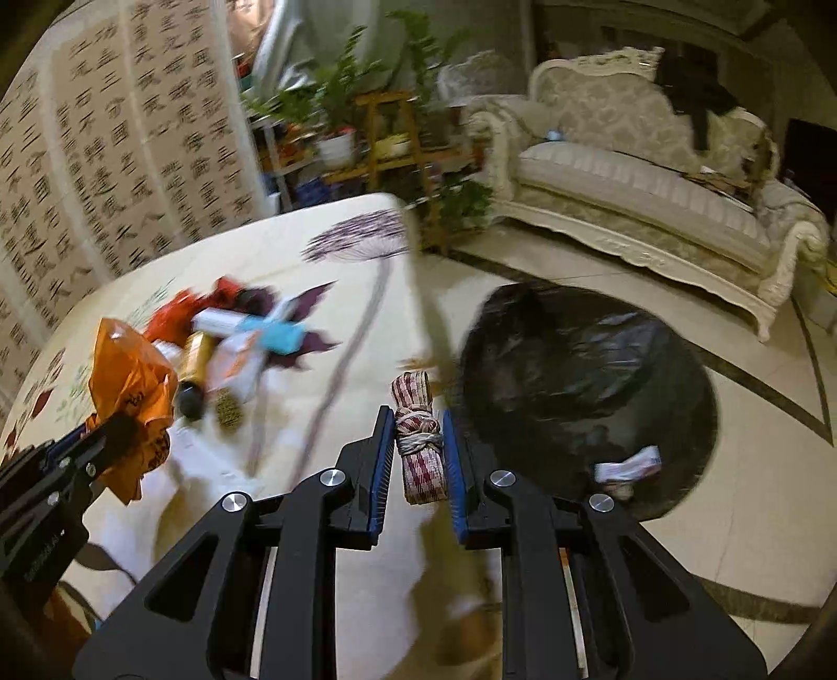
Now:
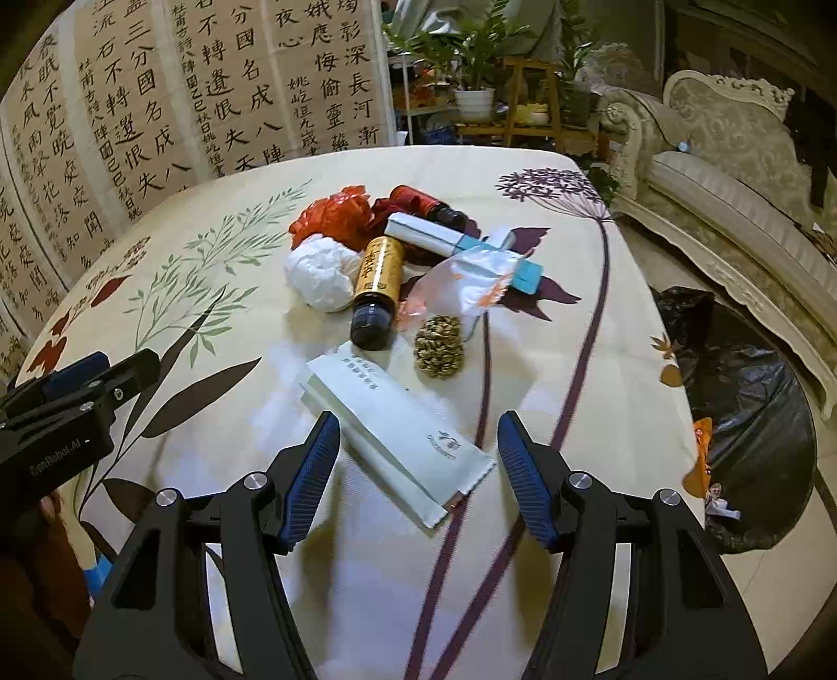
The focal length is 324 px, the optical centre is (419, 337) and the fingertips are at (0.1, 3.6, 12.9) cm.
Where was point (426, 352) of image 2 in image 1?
[216, 416]
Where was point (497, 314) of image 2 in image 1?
[272, 374]
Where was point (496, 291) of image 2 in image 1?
[240, 364]
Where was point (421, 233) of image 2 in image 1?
[215, 324]
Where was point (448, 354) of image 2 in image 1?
[228, 415]
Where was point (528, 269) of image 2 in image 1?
[290, 332]
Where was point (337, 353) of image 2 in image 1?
[173, 427]
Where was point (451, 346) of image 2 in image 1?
[228, 408]
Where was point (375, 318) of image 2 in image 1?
[189, 397]
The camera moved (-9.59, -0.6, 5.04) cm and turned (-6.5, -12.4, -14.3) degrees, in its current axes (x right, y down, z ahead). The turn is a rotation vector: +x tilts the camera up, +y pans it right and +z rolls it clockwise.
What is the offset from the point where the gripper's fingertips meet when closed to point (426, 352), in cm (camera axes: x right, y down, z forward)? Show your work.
In image 1: (216, 416)
Lens distortion: too large to triangulate
Depth by eye: about 14.4 cm
Right of the camera = (x - centre x) * depth / focal length = (426 - 419) * 14.4 / 324 = 0.3 cm
Down from the camera = (y - centre y) * depth / focal length = (352 - 337) * 14.4 / 324 = 0.7 cm
Offset = (right, down, depth) - fingertips = (0.3, 0.7, 14.4) - (0.1, 3.6, 12.9) = (0.2, -2.9, 1.5) cm
Between the fingers? no
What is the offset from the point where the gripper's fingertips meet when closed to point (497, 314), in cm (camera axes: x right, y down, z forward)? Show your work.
In image 1: (272, 374)
Lens distortion: too large to triangulate
Depth by eye: about 16.8 cm
Right of the camera = (x - centre x) * depth / focal length = (497 - 419) * 16.8 / 324 = 4.0 cm
Down from the camera = (y - centre y) * depth / focal length = (314 - 337) * 16.8 / 324 = -1.2 cm
Offset = (right, down, depth) - fingertips = (4.0, -1.2, 16.8) - (0.1, 3.6, 12.9) = (3.9, -4.8, 3.9) cm
Between the fingers? no
